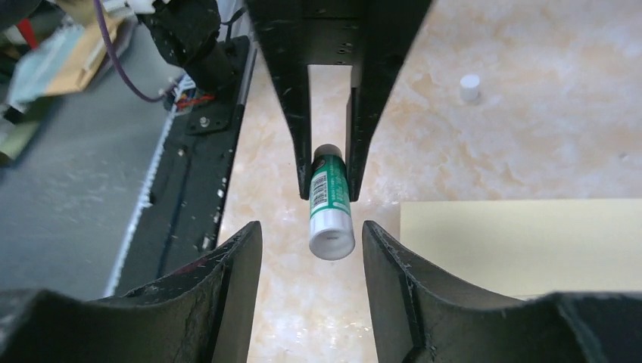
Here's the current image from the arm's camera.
### From the wrist camera, does the small white cap near x=469, y=83 show up left or right of the gripper? Tell me briefly.
Right, that's it.

### What is the projected distance from the fingertips to the small white cap near x=469, y=83 along the approach direction? Tell me briefly.
Around 22.5 cm to go.

### In this image, how far are the gripper's fingertips from the glue stick? Tell me briefly.
Something like 1.3 cm.

